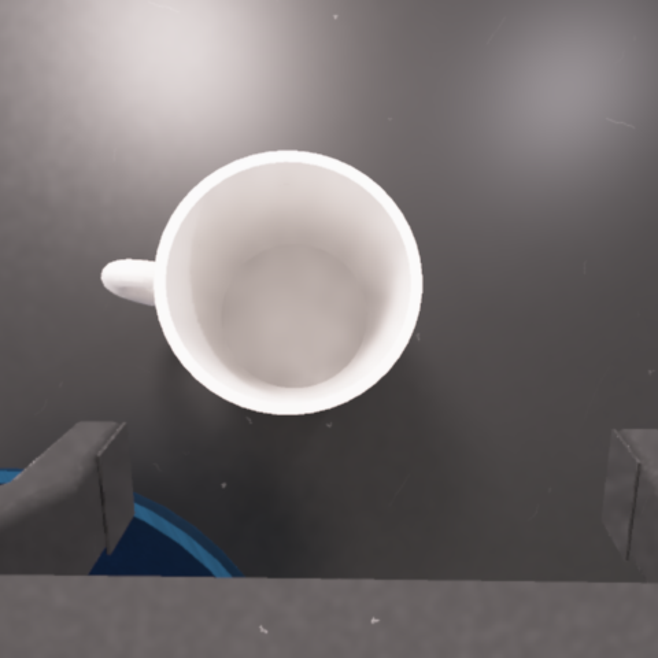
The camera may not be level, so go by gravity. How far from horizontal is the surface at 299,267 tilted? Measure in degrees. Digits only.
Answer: 0
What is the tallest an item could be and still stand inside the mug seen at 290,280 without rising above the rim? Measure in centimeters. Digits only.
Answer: 11.1
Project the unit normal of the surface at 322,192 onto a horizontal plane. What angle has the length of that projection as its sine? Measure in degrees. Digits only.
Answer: 88
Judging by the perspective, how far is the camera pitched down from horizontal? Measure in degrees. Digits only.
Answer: 84
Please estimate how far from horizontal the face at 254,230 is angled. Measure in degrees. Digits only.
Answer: 85
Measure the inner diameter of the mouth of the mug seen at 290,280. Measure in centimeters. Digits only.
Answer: 8.7
